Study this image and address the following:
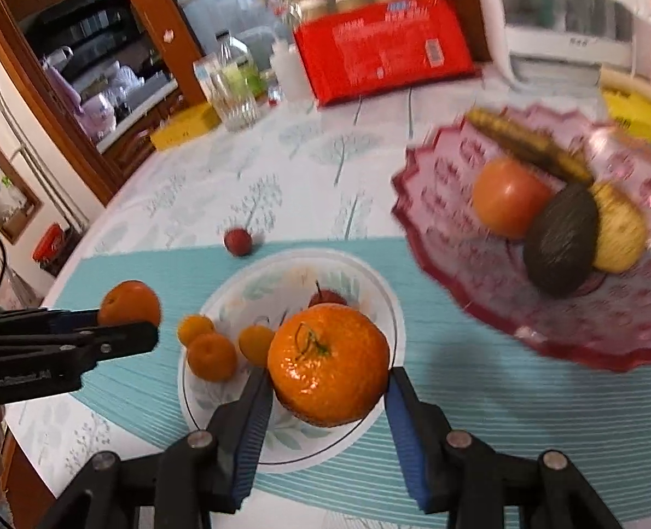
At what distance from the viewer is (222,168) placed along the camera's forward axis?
509 millimetres

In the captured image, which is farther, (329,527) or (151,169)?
(151,169)

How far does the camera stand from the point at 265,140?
52.8 cm

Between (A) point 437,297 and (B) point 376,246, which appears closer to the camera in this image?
(A) point 437,297

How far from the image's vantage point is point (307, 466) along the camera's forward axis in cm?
19.2

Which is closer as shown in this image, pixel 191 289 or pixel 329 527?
pixel 329 527

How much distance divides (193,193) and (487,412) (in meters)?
0.485

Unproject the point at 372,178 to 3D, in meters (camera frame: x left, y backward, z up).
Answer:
(-0.053, -0.366, 0.098)

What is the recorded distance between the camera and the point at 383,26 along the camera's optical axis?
1.429 feet

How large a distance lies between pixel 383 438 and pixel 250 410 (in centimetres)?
13.6

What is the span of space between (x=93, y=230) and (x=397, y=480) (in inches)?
28.07

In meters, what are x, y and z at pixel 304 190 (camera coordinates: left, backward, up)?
(0.025, -0.391, 0.089)

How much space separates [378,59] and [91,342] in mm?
539

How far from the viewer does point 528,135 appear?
0.207 metres

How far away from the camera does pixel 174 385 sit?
0.876ft

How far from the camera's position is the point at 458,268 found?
0.650 feet

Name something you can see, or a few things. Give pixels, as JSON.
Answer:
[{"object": "pink glass fruit bowl", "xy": [600, 349]}]

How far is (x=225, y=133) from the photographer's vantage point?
2.047ft
